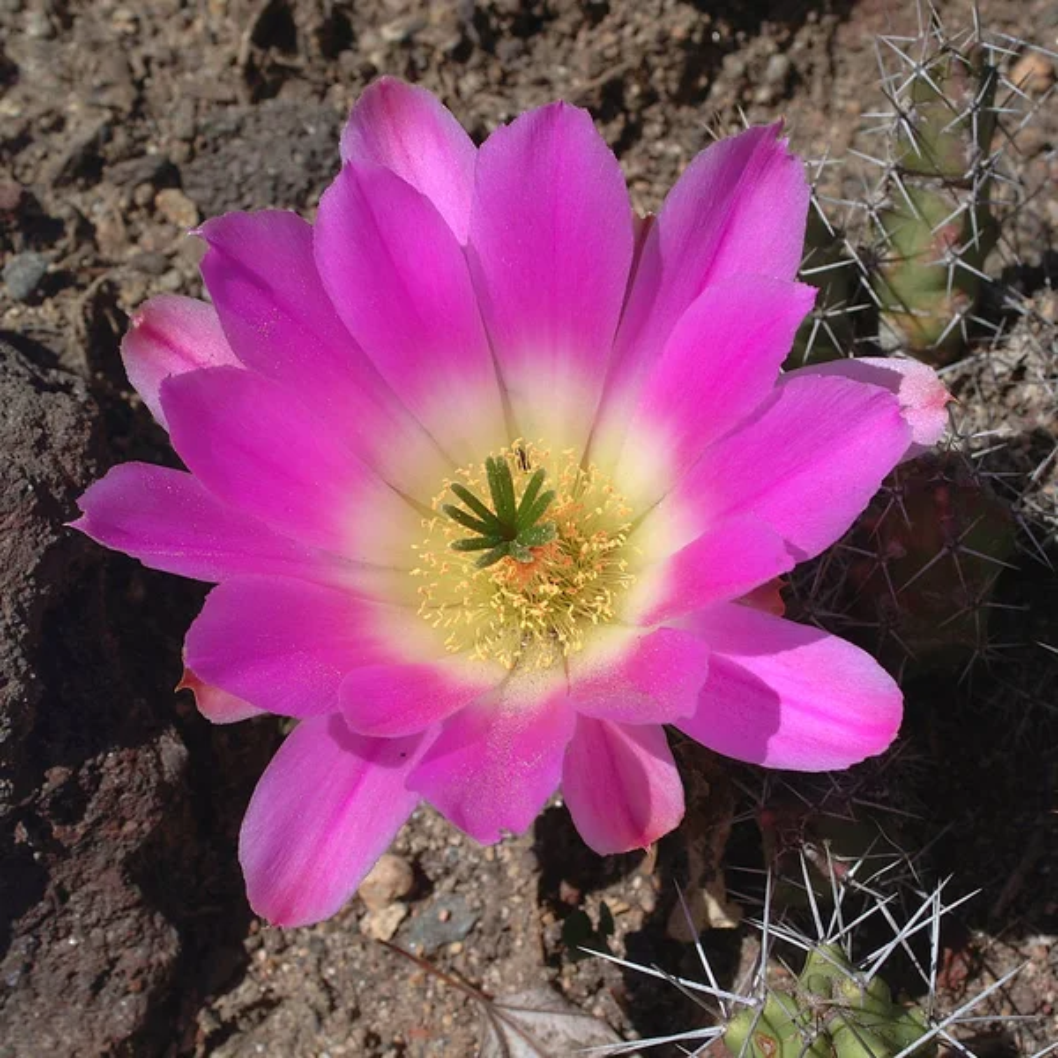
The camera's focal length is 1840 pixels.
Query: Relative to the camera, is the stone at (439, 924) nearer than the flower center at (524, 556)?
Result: no
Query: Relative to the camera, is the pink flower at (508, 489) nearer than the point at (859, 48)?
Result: yes
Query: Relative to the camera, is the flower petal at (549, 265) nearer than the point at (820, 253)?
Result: yes
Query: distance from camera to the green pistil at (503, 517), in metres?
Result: About 0.195 metres.
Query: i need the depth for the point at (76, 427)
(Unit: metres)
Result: Roughly 0.216 metres from the viewpoint.
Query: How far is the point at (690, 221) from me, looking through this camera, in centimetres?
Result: The point at (690, 221) sits about 18.3 centimetres away.
